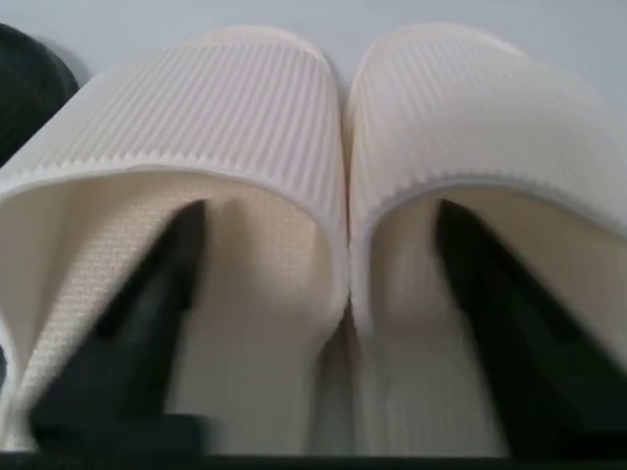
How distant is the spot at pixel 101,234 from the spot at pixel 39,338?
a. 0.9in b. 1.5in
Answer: b
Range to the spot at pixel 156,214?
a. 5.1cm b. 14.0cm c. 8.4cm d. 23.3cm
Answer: b
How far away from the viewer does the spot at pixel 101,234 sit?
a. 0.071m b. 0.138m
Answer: b
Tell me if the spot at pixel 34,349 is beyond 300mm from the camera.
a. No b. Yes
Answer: a
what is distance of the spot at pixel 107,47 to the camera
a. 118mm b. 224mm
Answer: b
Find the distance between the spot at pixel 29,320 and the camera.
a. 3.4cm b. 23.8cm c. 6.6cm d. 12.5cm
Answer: d
